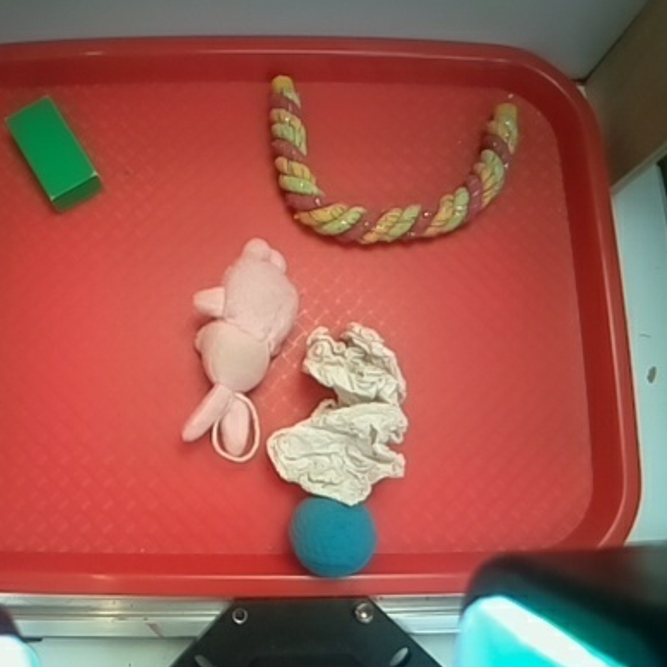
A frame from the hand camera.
**I'd like to know the width of the blue ball. In cm, please.**
4.0 cm

**What depth would a depth sensor at the camera report for the blue ball? In cm, please.**
25.5 cm

**How much jaw opening does the green block require? In cm, please.**
3.0 cm

**the depth at the pink plush toy? In cm, please.**
26.7 cm

